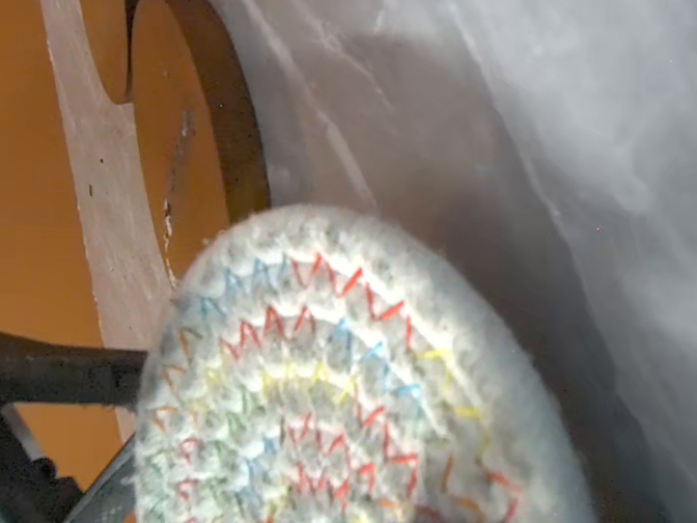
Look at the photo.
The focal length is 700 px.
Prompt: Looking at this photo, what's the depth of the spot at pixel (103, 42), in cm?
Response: The camera is 31.9 centimeters from the spot at pixel (103, 42).

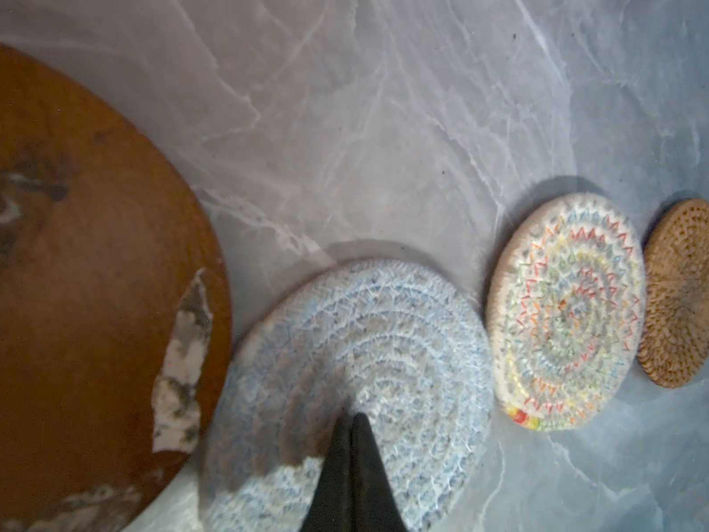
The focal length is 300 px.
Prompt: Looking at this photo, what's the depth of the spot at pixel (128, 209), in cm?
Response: The camera is 6.5 centimeters from the spot at pixel (128, 209).

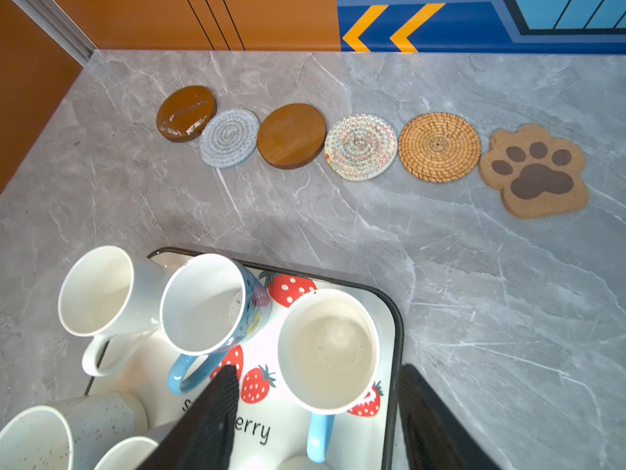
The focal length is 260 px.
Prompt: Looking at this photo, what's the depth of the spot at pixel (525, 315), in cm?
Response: The camera is 27.6 centimeters from the spot at pixel (525, 315).

